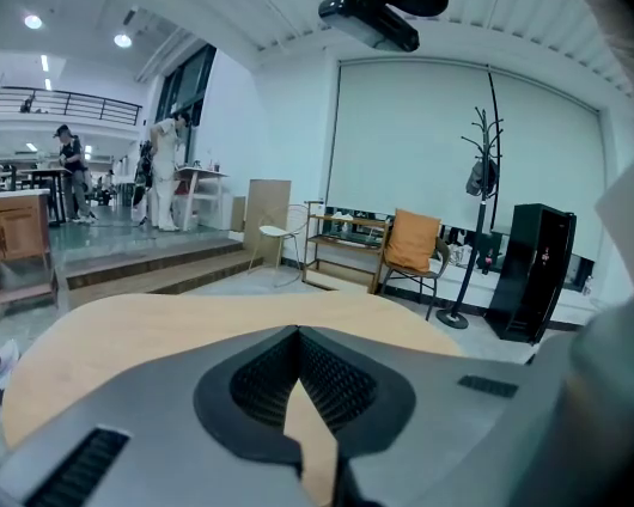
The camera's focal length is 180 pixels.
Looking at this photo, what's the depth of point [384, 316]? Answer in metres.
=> approx. 0.54 metres
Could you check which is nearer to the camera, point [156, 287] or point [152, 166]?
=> point [156, 287]
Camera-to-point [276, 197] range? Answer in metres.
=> approx. 2.00 metres
